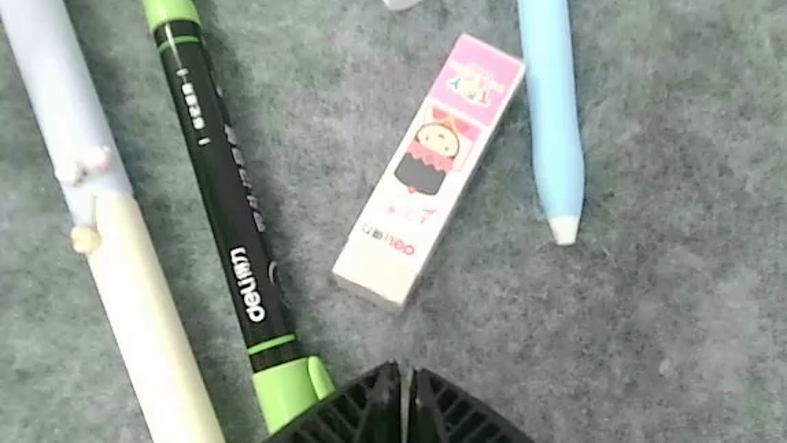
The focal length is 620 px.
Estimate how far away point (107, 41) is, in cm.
13.6
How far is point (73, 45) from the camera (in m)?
0.13
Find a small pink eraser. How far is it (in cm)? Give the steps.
Position in the image: (406, 214)
Edges: (364, 294), (493, 47)
Size in the image = √((493 - 364)² + (294 - 47)²) = 279 px
True size ≈ 5.9 cm
Depth = focal length × true size / size in the image = 620 × 5.9 / 279 = 13.1 cm
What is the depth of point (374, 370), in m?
0.12
